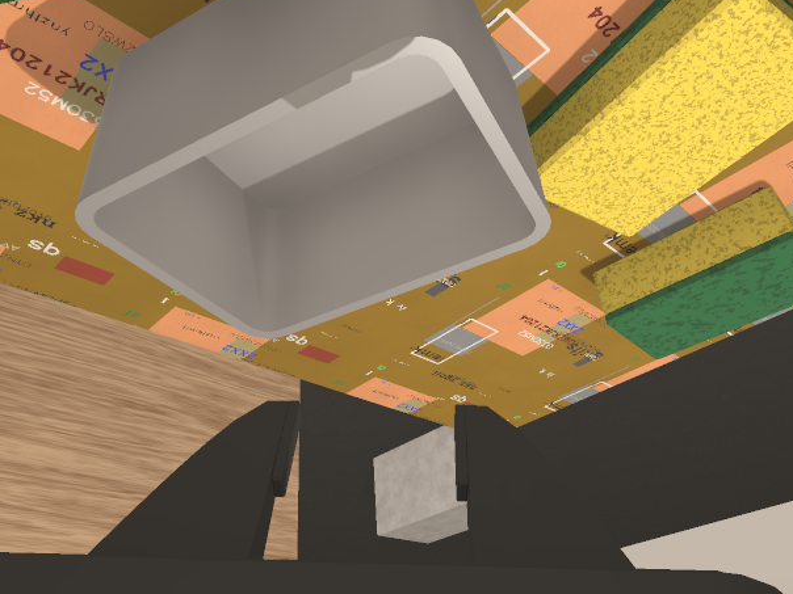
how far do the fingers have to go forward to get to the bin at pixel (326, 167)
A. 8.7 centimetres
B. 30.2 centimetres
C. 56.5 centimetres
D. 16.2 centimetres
D. 16.2 centimetres
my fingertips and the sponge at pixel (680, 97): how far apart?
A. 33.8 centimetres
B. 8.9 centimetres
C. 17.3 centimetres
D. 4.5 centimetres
C. 17.3 centimetres
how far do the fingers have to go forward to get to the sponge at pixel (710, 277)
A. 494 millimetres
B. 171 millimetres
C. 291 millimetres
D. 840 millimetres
B. 171 millimetres
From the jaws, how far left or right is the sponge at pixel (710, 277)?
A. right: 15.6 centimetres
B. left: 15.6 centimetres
A. right: 15.6 centimetres
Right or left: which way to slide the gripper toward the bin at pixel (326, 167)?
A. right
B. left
B. left
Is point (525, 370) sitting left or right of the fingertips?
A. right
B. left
A. right
